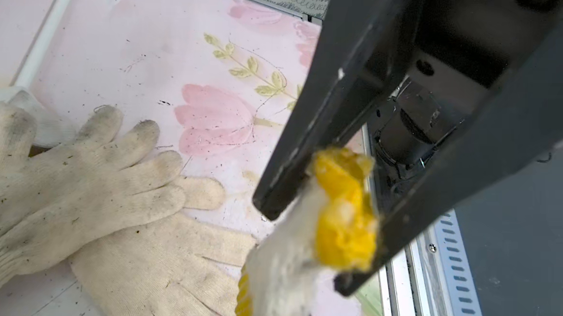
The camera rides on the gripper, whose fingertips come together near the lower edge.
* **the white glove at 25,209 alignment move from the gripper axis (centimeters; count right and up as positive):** (-21, -8)
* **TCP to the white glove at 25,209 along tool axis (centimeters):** 15
